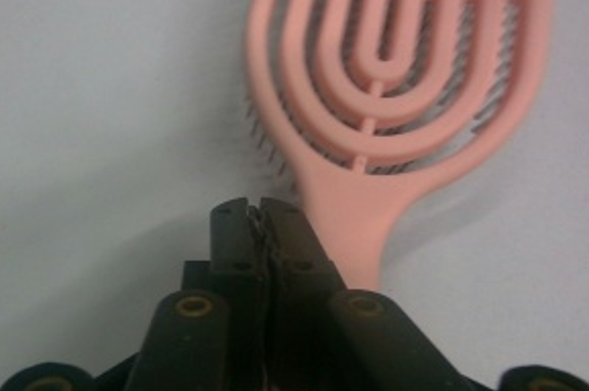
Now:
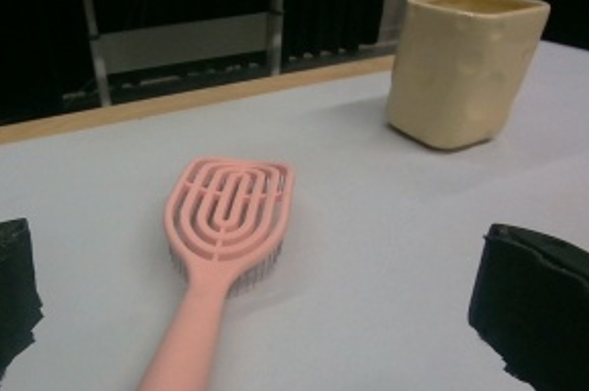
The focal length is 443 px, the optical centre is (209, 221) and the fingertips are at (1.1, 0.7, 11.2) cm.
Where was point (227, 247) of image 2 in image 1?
[388, 138]
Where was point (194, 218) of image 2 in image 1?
[313, 51]
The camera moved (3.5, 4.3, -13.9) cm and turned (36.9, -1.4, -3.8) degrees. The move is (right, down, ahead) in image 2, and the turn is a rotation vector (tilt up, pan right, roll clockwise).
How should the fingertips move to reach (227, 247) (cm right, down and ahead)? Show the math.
In image 1: (388, 138)
Lens distortion: small
Corrected for the turn = (388, 138) rotated by (-36.9, 1.4, 3.8) degrees = (416, 455)
Shift in y = 455 - 247 = 208 px
Pixels from centre = 455 - 221 = 234 px
Depth = (focal length * move down - pixels from centre * move ahead) / shift = (443 * 4.3 - 234 * (-13.9)) / 208 = (1904.9 - (-3252.6)) / 208 = 5157.5 / 208 = 24.8 cm
Right of the camera = (x - centre x) * depth / focal length = (227 - 209) * 24.8 / 443 = 1.0 cm
Down from the camera = (y - centre y) * depth / focal length = (247 - 221) * 24.8 / 443 = 1.5 cm
Offset = (right, down, depth) - fingertips = (1.0, 1.5, 24.8) - (1.1, 0.7, 11.2) = (-0.1, 0.8, 13.6) cm
If I closed now, would that point be between the fingertips? no
